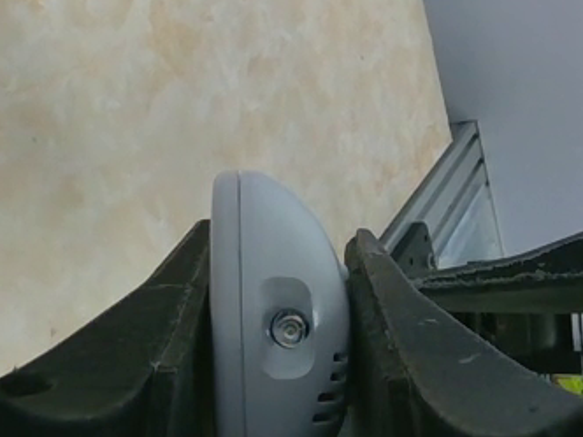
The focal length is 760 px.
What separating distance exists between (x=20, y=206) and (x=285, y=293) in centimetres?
22.9

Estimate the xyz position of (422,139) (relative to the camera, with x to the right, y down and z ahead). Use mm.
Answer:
(120, -73, 697)

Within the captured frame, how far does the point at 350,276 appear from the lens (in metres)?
0.123

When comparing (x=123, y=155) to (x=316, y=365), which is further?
(x=123, y=155)

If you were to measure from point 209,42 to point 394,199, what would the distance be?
0.871ft

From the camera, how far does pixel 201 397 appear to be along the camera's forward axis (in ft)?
0.328

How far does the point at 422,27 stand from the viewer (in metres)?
0.711

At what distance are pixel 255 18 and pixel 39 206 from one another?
20.5 cm

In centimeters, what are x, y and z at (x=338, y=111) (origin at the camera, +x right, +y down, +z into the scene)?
(3.4, -7.9, 55.6)

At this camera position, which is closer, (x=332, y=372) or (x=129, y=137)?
(x=332, y=372)

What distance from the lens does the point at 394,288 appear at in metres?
0.112

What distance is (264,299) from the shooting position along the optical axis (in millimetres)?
106

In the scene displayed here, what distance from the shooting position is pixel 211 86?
0.420m

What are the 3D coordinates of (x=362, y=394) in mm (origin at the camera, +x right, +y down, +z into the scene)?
(9, 23, 105)

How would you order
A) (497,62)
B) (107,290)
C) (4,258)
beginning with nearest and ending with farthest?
(4,258) < (107,290) < (497,62)

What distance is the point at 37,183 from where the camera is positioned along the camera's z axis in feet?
1.035

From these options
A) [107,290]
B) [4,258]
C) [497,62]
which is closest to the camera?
[4,258]

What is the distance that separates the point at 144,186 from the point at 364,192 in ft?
0.821

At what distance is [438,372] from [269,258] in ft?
0.106

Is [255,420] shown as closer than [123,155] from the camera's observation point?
Yes

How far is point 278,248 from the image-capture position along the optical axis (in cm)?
10.7

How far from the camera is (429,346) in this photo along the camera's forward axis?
3.59 inches

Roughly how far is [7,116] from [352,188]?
0.313m
